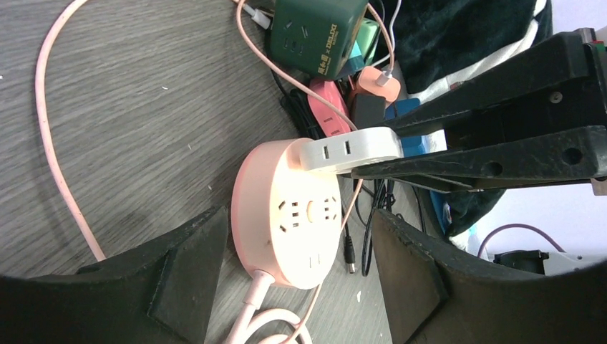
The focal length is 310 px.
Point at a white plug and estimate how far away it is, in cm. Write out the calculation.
Location: (338, 153)
Edges: (300, 163), (399, 140)
Span in pixels = sqrt((399 - 300)^2 + (163 - 140)^2) = 102 px
True span: about 5.9 cm
Depth = focal length * true span / span in pixels = 310 * 5.9 / 102 = 17.9 cm
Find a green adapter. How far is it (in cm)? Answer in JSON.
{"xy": [315, 24], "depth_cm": 21.6}
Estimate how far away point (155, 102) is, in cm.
17.1
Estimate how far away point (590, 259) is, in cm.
67.2
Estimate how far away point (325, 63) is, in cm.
23.3
